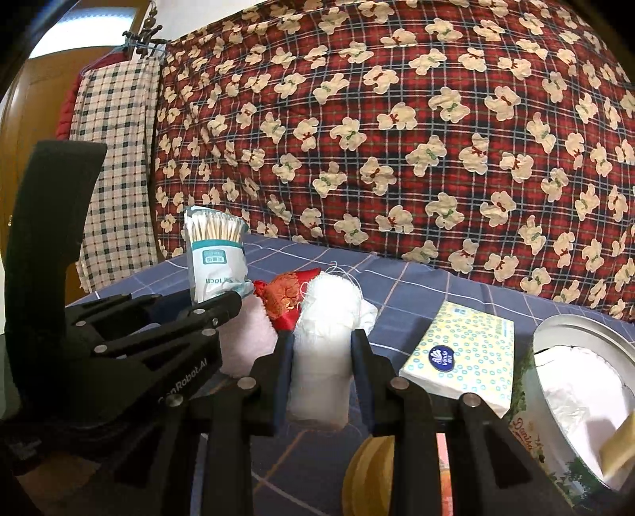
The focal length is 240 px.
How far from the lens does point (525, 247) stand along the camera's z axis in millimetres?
361

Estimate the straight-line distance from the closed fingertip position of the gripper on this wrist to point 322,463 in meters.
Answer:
0.098

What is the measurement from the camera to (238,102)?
502mm

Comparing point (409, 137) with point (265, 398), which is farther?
point (409, 137)

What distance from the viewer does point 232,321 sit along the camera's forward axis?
0.660 ft

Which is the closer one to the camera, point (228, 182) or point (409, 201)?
point (409, 201)

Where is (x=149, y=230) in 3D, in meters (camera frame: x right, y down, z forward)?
(-0.681, -0.171, 0.789)

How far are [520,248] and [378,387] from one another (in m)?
0.488

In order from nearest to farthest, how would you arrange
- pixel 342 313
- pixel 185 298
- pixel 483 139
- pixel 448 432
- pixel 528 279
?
pixel 448 432 → pixel 342 313 → pixel 185 298 → pixel 483 139 → pixel 528 279

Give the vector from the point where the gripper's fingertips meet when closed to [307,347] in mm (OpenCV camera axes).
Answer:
(-7, -3, -22)

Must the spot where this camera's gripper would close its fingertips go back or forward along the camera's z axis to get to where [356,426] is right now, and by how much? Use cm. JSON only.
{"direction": "forward", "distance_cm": 3.6}

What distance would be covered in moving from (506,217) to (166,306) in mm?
521

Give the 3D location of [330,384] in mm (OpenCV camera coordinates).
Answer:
(4, 48, 99)

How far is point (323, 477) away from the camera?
0.123 meters

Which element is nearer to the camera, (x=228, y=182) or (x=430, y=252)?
(x=430, y=252)

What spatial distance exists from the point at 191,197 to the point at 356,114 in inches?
24.13

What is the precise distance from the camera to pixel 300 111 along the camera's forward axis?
44.6cm

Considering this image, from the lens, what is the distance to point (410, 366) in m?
0.164

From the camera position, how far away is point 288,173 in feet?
1.707

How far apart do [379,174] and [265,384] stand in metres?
0.445

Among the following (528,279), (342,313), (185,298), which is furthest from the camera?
(528,279)

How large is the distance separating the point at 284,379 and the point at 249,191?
2.040 ft

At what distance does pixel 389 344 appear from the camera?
0.261 meters

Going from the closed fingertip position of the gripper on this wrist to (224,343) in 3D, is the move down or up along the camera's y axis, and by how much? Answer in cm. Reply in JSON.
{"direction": "down", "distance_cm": 2.3}

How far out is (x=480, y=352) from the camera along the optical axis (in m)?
0.163

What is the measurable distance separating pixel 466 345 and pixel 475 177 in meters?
0.339

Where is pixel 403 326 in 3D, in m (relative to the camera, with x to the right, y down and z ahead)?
(0.106, 0.067, 0.295)
